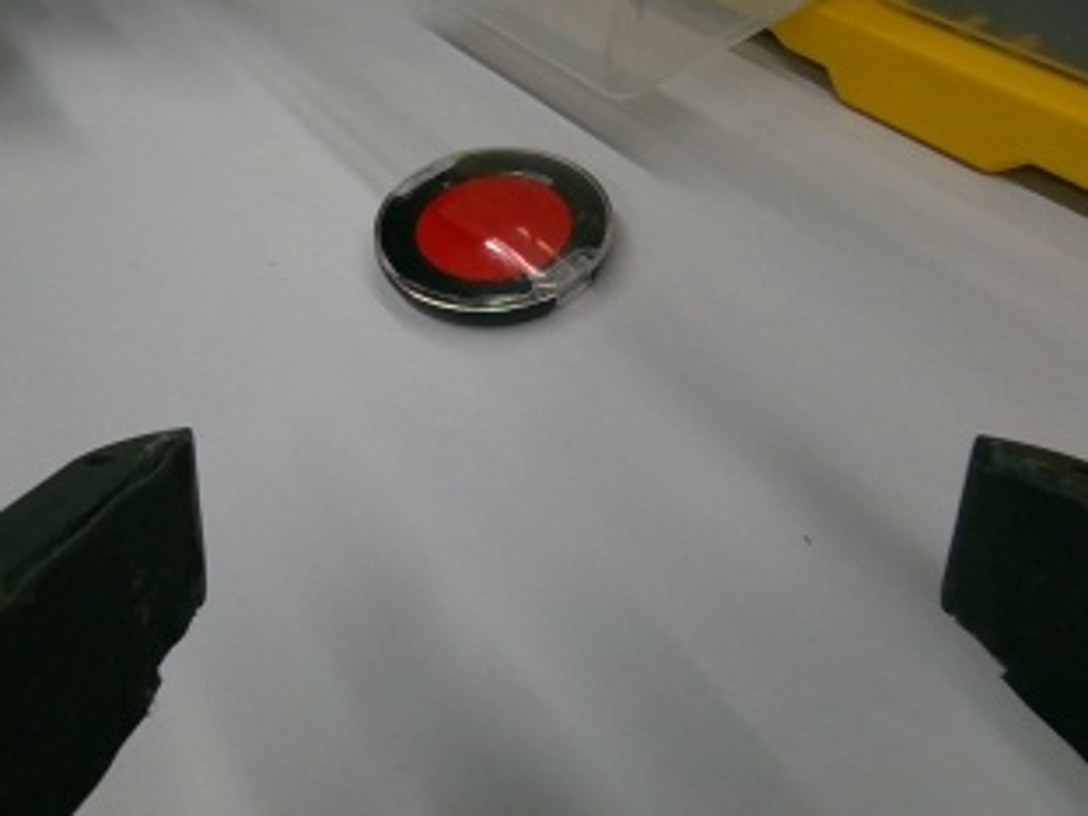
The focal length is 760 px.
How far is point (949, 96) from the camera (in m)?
0.204
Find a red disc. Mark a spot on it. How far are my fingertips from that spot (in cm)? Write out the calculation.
Where the fingertips would meet: pixel (555, 439), depth ≈ 11.2 cm
Red disc: pixel (495, 229), depth ≈ 19.6 cm
Forward = object depth − fingertip depth = 19.6 − 11.2 = 8.4 cm
Right of the fingertips ≈ -0.9 cm
Down from the fingertips ≈ -4.9 cm
Distance = √(forward² + right² + down²) = √(8.4² + (-0.9)² + (-4.9)²) = 9.8 cm
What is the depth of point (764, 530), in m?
0.149
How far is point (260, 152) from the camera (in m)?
0.238
